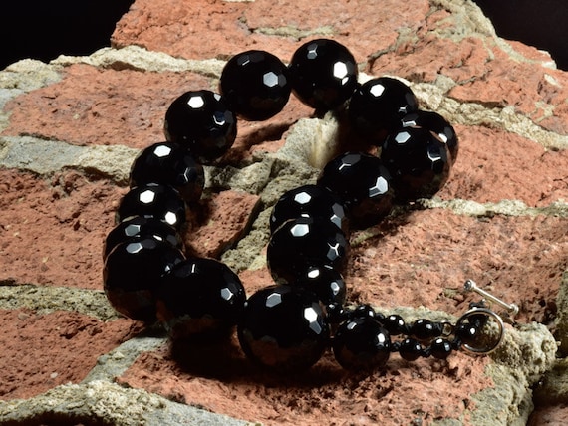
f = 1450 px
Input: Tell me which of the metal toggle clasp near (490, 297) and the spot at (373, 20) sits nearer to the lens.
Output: Looks like the metal toggle clasp near (490, 297).
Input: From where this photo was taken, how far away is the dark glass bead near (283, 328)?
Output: Close to 39.1 cm.
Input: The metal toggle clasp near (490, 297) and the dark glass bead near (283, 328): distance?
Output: Close to 5.9 cm.
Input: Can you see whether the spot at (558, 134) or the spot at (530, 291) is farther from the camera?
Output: That would be the spot at (558, 134).
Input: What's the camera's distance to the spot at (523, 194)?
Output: That's 46.1 cm.
